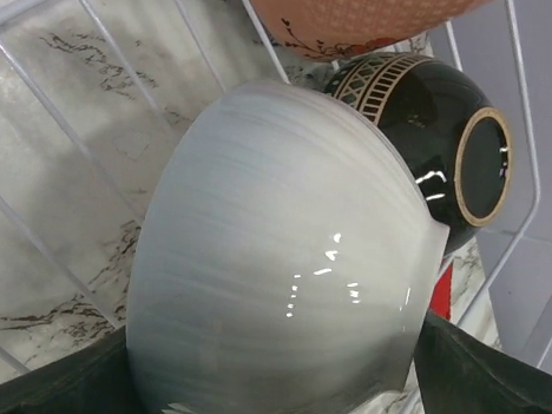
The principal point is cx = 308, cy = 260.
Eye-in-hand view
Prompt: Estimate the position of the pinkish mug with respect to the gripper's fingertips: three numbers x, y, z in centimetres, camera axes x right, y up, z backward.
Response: (3.0, 10.9, -1.0)

